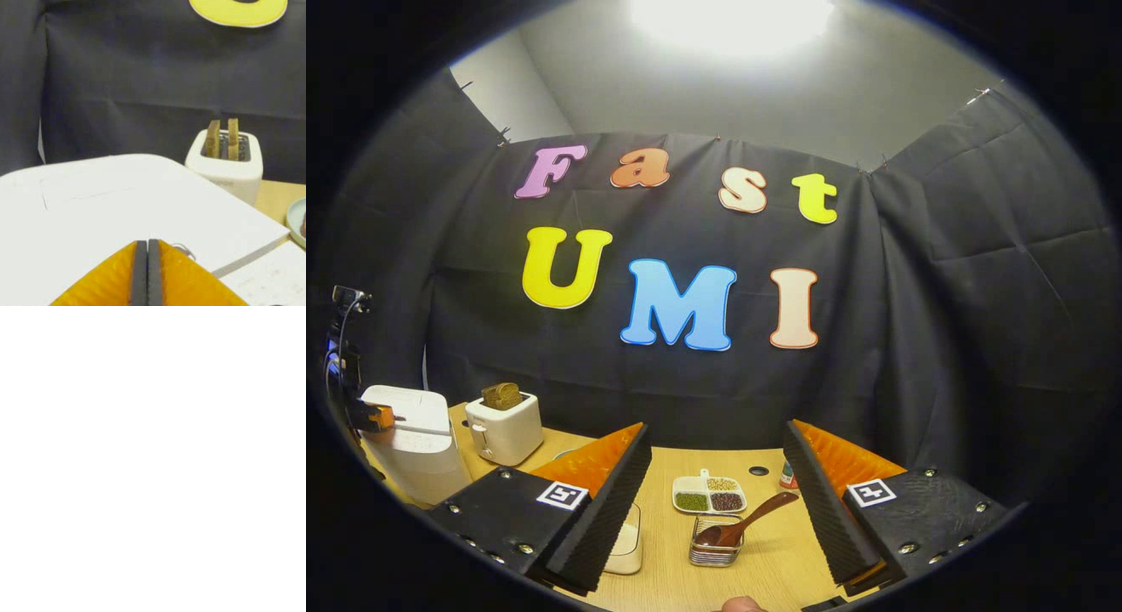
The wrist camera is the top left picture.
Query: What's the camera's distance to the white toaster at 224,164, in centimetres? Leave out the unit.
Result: 42.6
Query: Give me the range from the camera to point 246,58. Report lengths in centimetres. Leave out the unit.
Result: 64.4
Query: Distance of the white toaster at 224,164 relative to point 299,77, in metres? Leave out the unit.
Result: 0.416
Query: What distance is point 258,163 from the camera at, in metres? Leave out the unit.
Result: 0.425
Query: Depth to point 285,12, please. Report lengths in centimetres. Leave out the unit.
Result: 55.4
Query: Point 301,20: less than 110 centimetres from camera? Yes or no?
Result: Yes.
